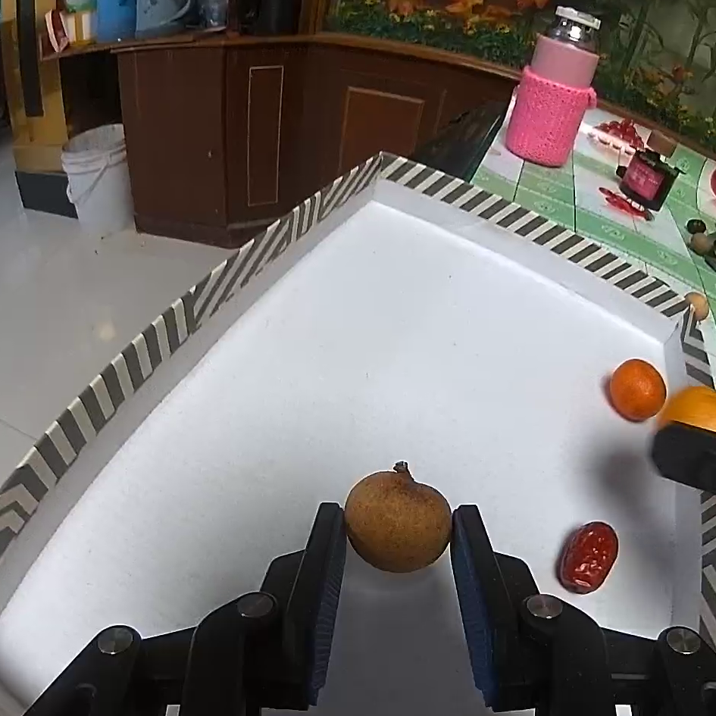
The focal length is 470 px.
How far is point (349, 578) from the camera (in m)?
0.141
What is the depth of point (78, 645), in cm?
10.3
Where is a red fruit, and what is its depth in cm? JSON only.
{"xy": [589, 554], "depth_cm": 14.9}
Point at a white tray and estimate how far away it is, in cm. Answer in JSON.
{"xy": [386, 325], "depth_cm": 21.5}
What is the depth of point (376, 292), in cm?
22.8
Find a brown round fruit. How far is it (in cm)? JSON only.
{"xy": [399, 523], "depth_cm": 10.7}
